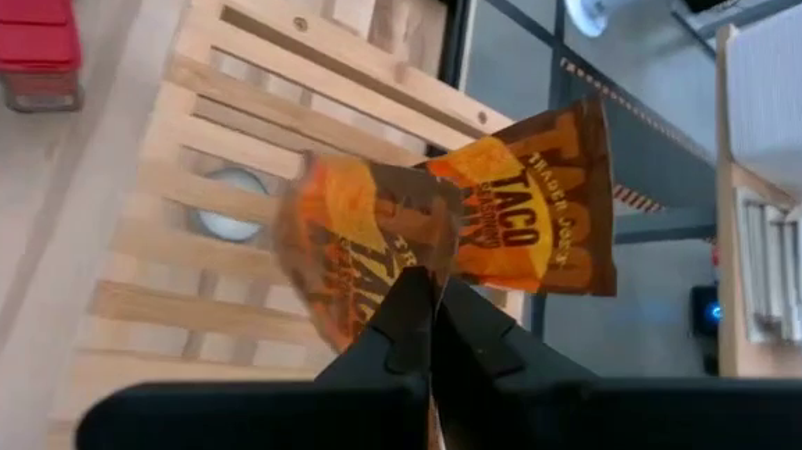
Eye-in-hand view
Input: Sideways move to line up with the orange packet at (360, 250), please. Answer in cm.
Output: 1.5 left
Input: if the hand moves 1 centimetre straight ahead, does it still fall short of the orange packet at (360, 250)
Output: yes
